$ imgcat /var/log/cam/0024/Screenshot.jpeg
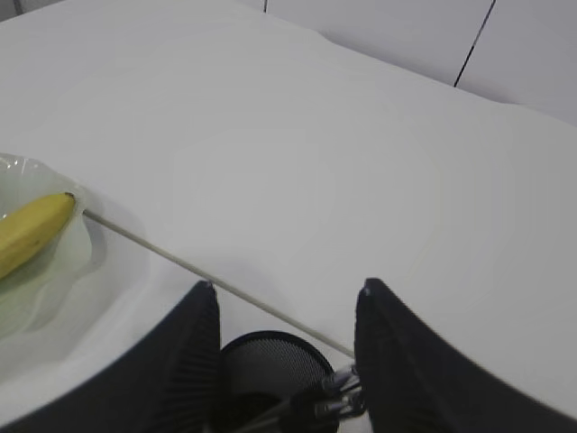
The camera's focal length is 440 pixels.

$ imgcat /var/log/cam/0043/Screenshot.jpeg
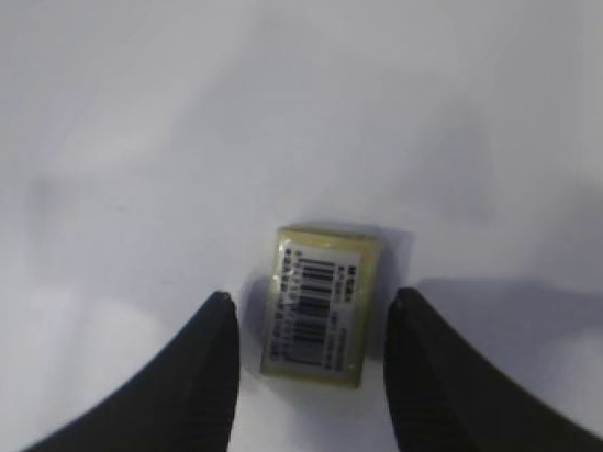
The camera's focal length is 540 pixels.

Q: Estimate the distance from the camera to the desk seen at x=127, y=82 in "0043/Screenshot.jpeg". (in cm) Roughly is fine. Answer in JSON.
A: {"answer_cm": 13}
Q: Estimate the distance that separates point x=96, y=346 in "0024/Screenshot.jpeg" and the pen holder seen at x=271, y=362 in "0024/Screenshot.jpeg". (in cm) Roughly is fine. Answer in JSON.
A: {"answer_cm": 16}
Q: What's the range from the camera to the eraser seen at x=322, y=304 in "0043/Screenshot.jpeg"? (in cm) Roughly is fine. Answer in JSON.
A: {"answer_cm": 11}
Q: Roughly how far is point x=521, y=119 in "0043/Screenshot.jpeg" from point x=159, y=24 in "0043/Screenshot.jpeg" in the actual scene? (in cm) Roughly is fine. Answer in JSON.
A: {"answer_cm": 8}
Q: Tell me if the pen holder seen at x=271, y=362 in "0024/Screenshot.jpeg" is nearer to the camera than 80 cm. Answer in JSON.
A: {"answer": true}
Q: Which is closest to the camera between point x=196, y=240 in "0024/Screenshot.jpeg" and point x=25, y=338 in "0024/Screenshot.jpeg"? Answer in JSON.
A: {"answer": "point x=25, y=338 in \"0024/Screenshot.jpeg\""}
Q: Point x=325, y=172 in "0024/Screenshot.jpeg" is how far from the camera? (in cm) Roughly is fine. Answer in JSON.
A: {"answer_cm": 57}
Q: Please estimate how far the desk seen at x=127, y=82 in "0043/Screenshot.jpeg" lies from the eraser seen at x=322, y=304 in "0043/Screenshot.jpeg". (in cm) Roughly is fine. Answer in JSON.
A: {"answer_cm": 7}
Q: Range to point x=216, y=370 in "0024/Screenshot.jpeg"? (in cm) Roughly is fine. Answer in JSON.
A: {"answer_cm": 11}
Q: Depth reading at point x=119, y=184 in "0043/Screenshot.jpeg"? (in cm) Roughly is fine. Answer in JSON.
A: {"answer_cm": 13}
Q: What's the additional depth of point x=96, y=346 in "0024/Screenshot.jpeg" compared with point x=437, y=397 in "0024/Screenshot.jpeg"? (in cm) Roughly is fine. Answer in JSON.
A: {"answer_cm": 30}
